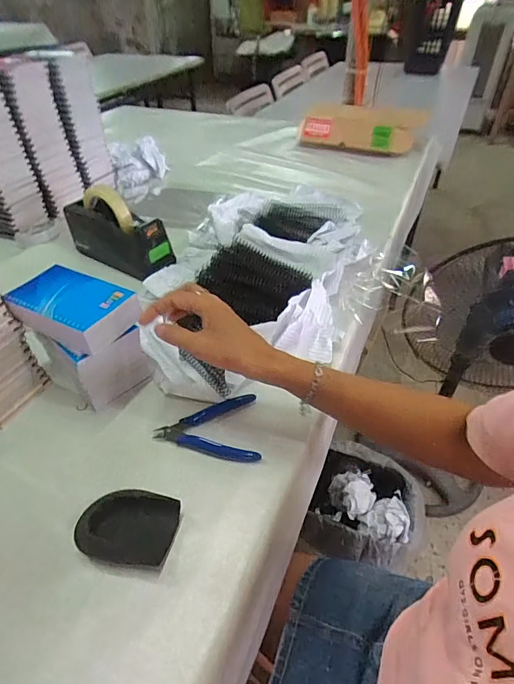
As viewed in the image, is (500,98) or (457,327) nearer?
(457,327)

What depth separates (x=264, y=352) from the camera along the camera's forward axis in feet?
1.284

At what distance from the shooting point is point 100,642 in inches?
13.14

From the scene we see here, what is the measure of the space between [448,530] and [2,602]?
111.5 centimetres

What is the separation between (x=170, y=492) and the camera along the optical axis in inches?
16.75

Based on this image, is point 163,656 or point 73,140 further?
point 73,140

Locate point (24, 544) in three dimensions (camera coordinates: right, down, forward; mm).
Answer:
(-219, 191, 389)

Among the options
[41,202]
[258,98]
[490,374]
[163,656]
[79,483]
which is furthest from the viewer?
[258,98]

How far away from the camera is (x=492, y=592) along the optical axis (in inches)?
9.57

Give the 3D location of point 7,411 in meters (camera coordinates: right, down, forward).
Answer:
(-0.296, 0.082, 0.492)

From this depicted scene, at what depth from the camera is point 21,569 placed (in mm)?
375

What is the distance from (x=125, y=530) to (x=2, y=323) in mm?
262

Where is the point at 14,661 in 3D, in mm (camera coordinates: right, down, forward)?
(-189, 250, 323)

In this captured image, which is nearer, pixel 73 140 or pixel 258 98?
pixel 73 140

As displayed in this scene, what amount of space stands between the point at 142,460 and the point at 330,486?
1.945ft

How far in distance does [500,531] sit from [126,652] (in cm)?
29.4

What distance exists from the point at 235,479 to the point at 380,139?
2.939 feet

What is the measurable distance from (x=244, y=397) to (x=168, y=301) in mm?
157

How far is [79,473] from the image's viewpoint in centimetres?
43.8

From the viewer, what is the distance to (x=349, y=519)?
86.7 centimetres

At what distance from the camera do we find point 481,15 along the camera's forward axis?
2.123m

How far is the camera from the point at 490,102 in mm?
2265

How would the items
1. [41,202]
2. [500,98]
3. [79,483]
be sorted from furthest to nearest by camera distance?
[500,98] → [41,202] → [79,483]
